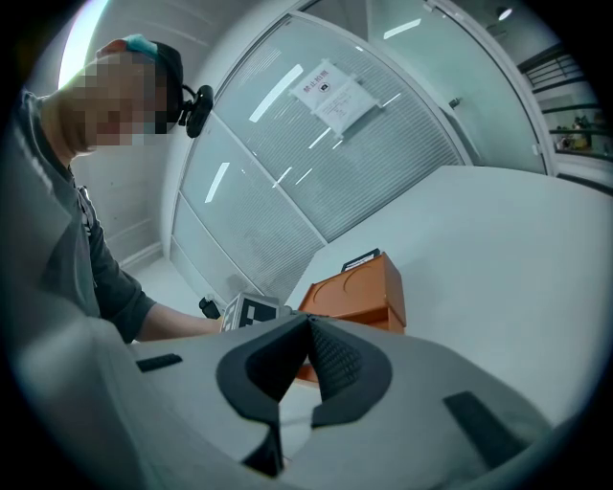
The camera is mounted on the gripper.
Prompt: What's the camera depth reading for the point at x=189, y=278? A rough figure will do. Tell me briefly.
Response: 97 inches, roughly.

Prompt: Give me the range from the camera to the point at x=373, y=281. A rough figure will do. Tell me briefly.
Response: Looks like 10 inches.

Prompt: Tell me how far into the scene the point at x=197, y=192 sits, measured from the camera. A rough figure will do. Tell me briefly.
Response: Somewhere near 53 inches.

